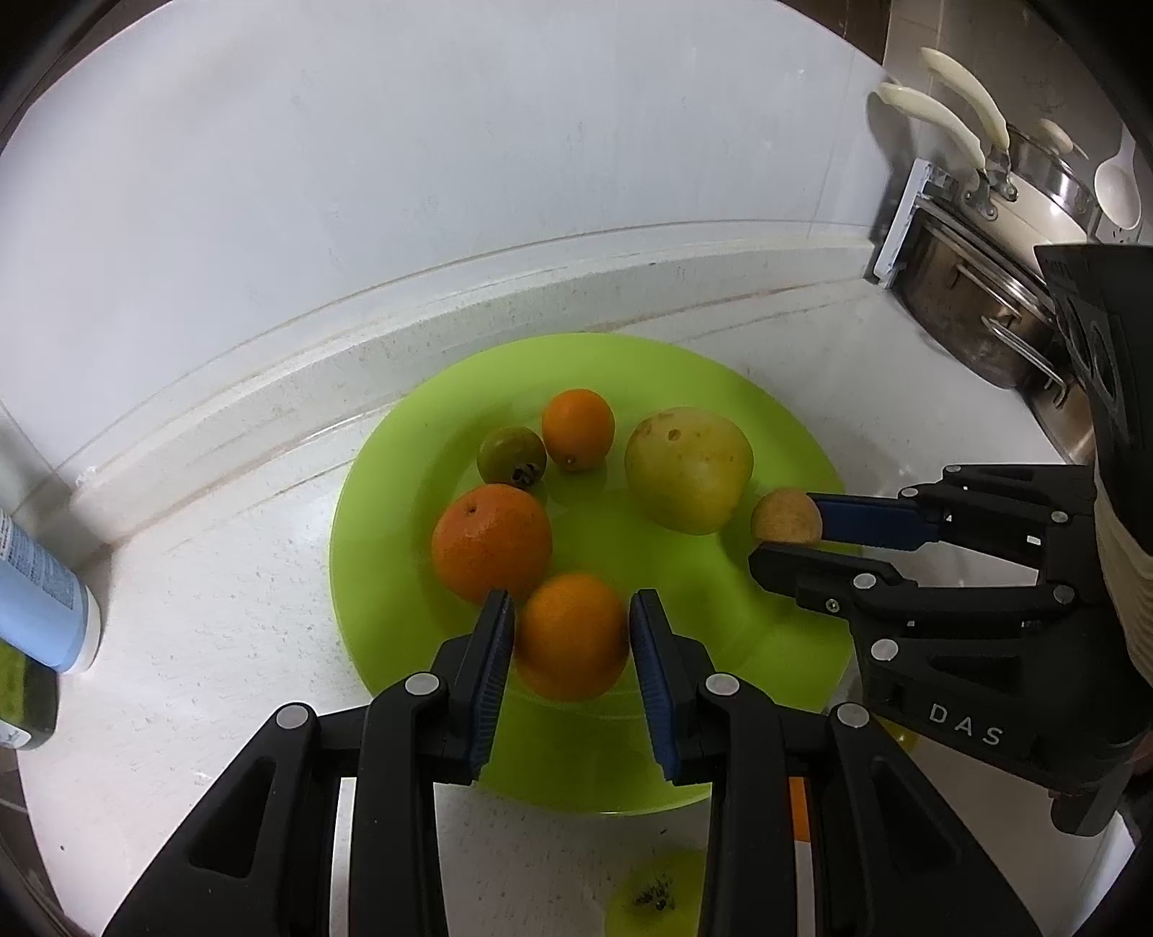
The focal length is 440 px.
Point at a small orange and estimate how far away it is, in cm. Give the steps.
Location: (577, 429)
Edge pixels: (577, 388), (577, 472)
Apparent size = 472 - 388 = 84 px
Physical size ≈ 3.6 cm
Distance = focal length * physical size / apparent size = 440 * 3.6 / 84 = 18.9 cm
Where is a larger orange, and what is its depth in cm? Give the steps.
Location: (492, 543)
Edge pixels: (430, 544), (552, 544)
Apparent size = 552 - 430 = 122 px
Physical size ≈ 4.2 cm
Distance = focal length * physical size / apparent size = 440 * 4.2 / 122 = 15.1 cm
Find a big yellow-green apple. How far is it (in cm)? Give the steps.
Location: (689, 469)
Edge pixels: (625, 449), (746, 489)
Apparent size = sqrt((746 - 625)^2 + (489 - 449)^2) = 127 px
Physical size ≈ 4.7 cm
Distance = focal length * physical size / apparent size = 440 * 4.7 / 127 = 16.3 cm
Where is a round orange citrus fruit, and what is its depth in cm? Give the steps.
Location: (571, 636)
Edge pixels: (517, 637), (626, 637)
Apparent size = 626 - 517 = 109 px
Physical size ≈ 2.8 cm
Distance = focal length * physical size / apparent size = 440 * 2.8 / 109 = 11.3 cm
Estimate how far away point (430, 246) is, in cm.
18.8
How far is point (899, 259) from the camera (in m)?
0.339
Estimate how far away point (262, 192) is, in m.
0.120
